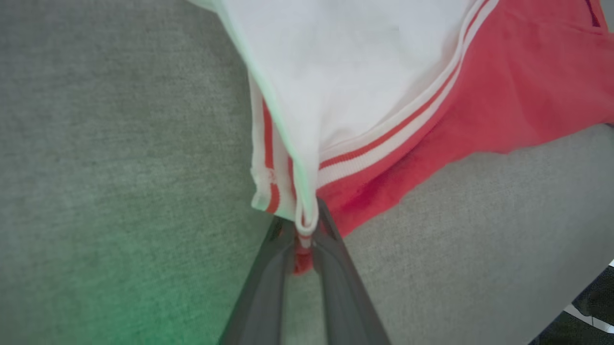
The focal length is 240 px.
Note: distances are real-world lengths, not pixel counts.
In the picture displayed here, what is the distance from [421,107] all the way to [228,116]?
8.5 cm

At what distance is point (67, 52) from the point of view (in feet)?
0.228

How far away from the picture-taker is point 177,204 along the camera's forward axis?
0.246 feet

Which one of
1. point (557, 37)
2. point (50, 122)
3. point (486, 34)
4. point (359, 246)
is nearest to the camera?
point (50, 122)

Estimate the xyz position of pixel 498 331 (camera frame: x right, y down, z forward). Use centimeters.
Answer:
(11.3, 10.0, 12.9)

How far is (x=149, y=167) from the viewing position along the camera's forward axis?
0.241 ft

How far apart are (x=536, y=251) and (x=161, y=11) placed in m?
0.232

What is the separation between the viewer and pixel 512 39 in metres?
0.131

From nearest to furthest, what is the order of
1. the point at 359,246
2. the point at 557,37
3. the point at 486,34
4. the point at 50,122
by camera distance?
the point at 50,122 < the point at 359,246 < the point at 486,34 < the point at 557,37

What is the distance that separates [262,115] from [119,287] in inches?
2.80

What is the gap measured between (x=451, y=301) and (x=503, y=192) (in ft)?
0.220

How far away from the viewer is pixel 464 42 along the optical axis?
0.114 m

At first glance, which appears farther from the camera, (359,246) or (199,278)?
(359,246)

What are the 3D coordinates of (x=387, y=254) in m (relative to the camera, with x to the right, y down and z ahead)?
(0.036, 0.041, 0.103)

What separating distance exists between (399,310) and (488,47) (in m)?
0.142

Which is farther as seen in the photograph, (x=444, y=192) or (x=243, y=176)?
(x=444, y=192)

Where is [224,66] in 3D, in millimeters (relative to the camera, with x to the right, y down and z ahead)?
(-29, -34, 83)

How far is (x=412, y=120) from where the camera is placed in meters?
0.105

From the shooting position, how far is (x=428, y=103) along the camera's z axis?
108 millimetres

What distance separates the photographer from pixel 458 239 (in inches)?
4.53

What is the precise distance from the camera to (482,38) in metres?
0.119

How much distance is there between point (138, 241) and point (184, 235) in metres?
0.013
